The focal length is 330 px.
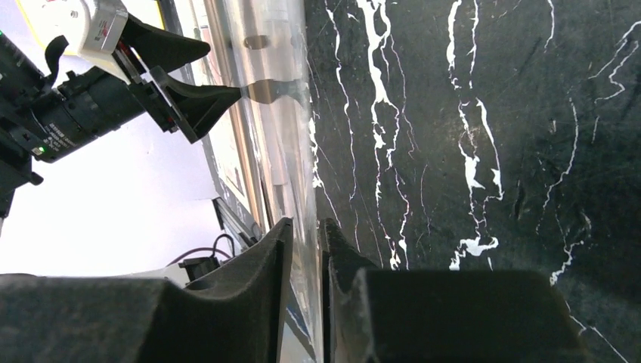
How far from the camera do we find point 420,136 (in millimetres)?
170

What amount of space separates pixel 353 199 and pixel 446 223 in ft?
0.291

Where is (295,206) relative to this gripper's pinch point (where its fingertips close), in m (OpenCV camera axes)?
(-0.020, 0.005, 0.208)

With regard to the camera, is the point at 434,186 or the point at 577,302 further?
the point at 434,186

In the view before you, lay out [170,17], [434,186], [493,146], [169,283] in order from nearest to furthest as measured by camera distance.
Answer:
1. [169,283]
2. [493,146]
3. [434,186]
4. [170,17]

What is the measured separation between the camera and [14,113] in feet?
0.904

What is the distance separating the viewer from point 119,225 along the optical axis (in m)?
0.824

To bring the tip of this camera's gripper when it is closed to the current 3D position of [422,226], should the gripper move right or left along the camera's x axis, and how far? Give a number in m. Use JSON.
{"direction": "right", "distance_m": 0.067}

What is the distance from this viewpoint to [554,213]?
4.85 inches

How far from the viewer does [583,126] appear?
106mm

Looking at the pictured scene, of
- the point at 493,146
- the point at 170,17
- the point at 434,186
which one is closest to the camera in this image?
the point at 493,146

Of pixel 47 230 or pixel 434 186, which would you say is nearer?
pixel 434 186

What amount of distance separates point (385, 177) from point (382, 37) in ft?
0.268

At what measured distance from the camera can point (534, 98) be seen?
117mm

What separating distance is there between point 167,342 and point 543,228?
5.49 inches

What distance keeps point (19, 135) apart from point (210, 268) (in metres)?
0.379

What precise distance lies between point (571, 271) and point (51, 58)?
393 mm

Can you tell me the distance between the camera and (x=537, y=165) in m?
0.123

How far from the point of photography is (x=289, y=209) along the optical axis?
0.368m

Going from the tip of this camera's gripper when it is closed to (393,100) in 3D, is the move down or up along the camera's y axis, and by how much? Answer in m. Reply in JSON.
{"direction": "up", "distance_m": 0.064}

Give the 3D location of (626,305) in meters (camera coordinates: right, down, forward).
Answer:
(0.105, 0.041, 0.112)

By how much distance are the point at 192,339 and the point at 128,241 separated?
0.942 m

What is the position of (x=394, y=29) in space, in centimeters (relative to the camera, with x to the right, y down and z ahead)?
(3.7, -7.8, 16.3)

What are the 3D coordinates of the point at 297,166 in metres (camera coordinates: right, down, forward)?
(-0.023, -0.018, 0.325)

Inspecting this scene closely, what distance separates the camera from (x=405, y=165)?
187 millimetres

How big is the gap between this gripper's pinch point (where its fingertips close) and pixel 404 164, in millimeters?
74

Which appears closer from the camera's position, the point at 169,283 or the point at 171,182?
the point at 169,283
